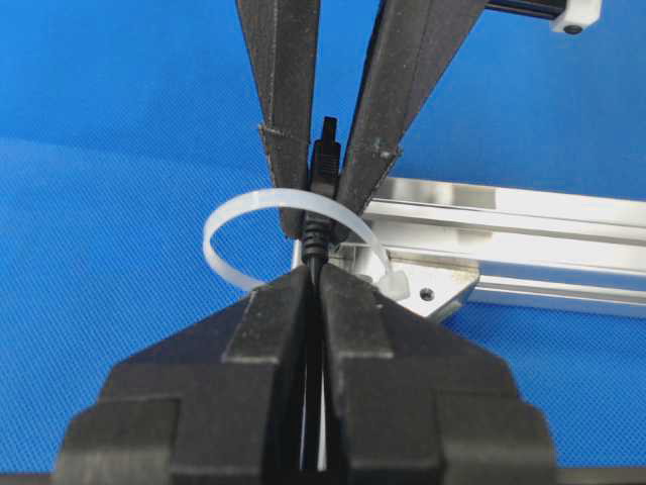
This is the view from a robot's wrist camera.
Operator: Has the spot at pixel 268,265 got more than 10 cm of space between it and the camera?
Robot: yes
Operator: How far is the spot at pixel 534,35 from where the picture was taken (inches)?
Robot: 11.9 in
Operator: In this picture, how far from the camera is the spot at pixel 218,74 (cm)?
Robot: 27.8 cm
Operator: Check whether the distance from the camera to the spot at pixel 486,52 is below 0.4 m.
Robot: yes
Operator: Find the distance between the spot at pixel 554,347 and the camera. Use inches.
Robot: 8.5 in
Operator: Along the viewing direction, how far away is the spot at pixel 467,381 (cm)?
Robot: 8.5 cm
